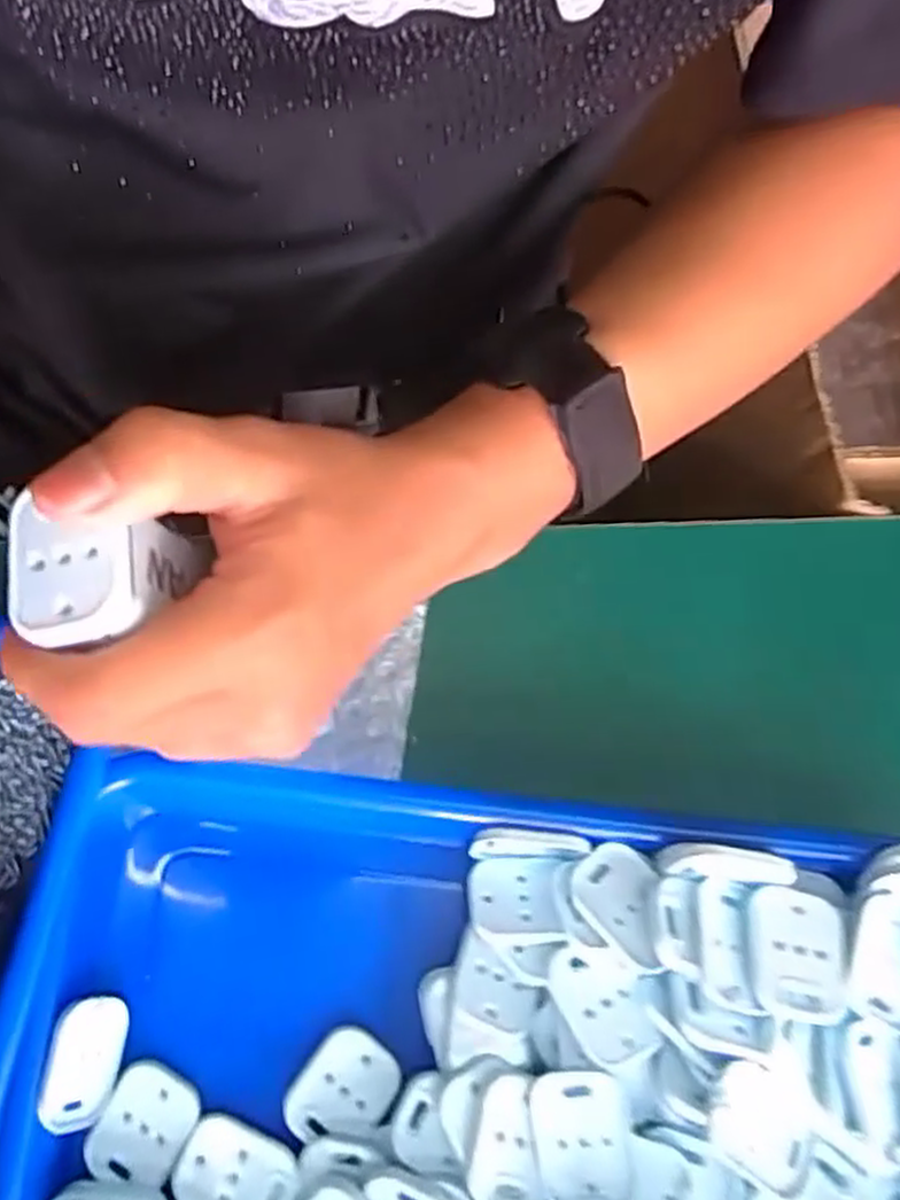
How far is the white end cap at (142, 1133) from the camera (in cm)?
29.0
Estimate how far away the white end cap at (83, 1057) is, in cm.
28.9
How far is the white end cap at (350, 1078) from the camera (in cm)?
29.5
